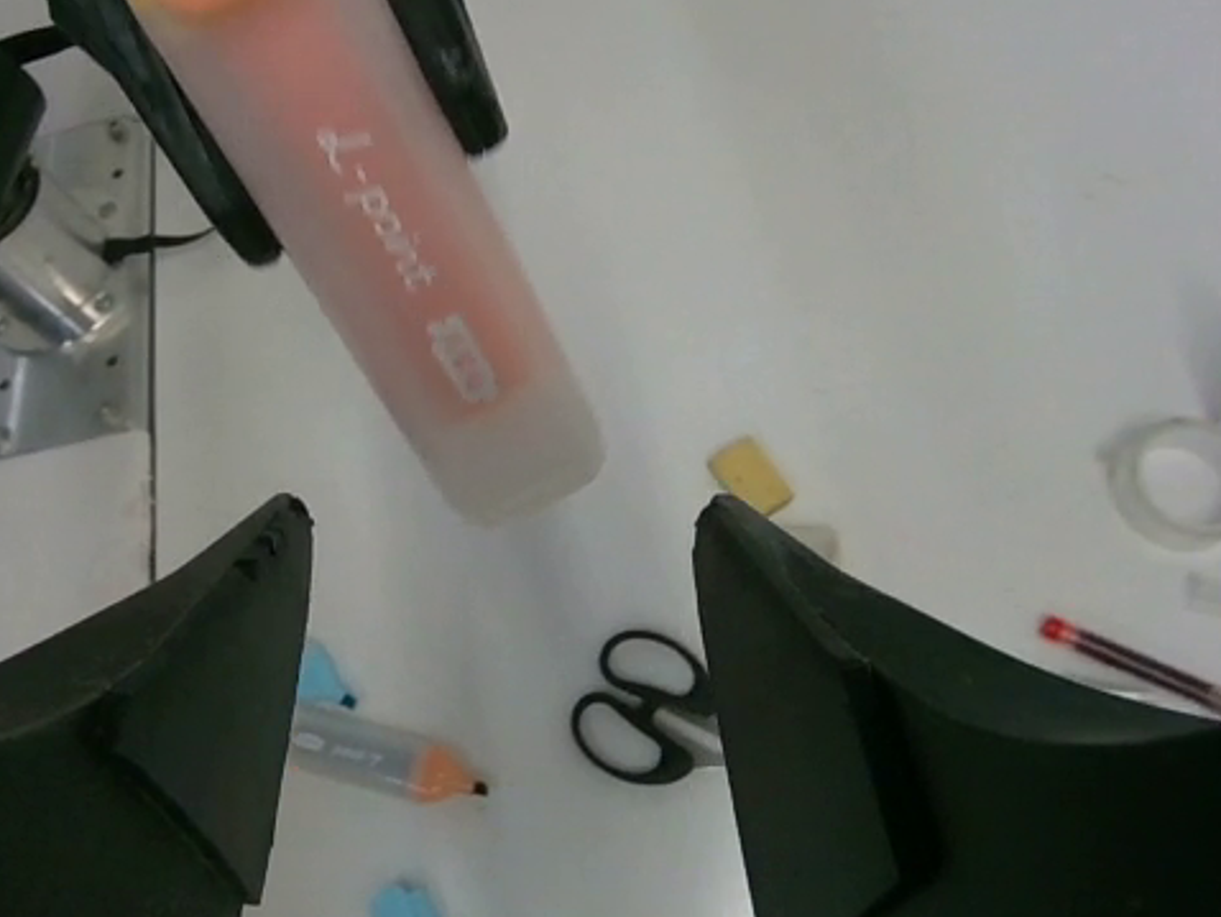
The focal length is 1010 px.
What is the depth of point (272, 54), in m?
0.098
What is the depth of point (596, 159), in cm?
52.0
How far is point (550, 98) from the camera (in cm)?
54.1
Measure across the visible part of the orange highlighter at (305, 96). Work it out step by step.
Physical size ~ 2.2 cm
Opposite edges: (226, 147), (401, 36)
Size in pixels = sqrt((401 - 226)**2 + (147 - 36)**2) = 207 px
